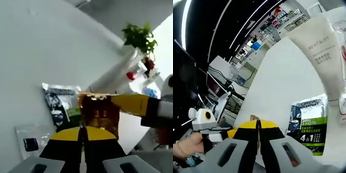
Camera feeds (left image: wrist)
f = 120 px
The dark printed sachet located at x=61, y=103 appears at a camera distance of 0.26 m.
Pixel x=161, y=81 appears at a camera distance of 1.96 m.
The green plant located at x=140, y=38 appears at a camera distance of 0.93 m.
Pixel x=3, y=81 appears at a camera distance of 0.19 m.
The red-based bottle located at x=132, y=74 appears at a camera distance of 0.30 m.
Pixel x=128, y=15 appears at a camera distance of 2.27 m.
